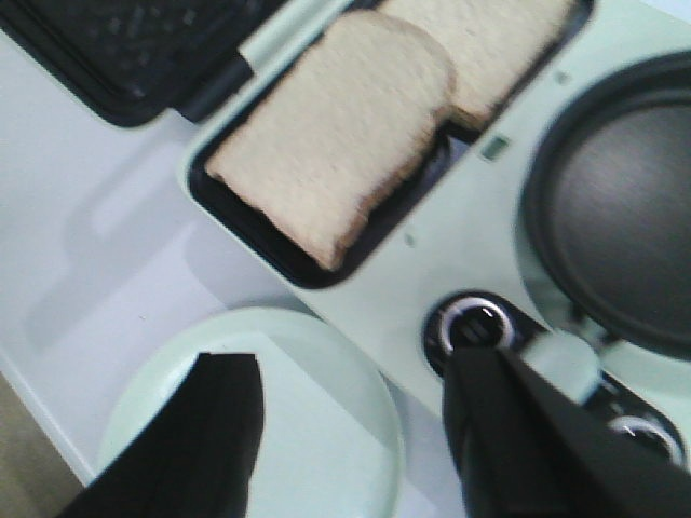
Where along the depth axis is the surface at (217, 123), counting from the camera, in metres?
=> Roughly 0.348m
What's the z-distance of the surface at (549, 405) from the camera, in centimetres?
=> Roughly 9.4cm
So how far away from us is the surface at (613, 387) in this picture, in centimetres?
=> Roughly 24.2cm
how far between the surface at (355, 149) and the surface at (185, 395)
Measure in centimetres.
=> Roughly 20.8cm
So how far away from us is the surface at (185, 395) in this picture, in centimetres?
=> Roughly 10.4cm
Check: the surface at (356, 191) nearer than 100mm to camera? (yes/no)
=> No
